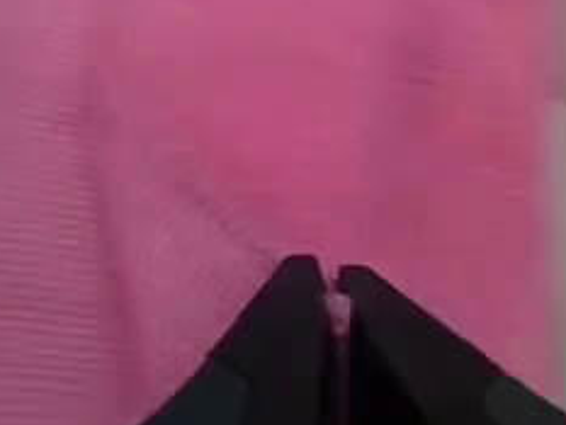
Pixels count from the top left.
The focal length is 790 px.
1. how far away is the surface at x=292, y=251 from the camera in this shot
139 millimeters
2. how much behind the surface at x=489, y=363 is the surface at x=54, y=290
45 millimeters
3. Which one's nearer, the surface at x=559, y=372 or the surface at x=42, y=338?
The surface at x=42, y=338
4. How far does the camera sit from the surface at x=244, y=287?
133 millimeters
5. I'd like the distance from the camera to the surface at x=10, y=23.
130 millimeters
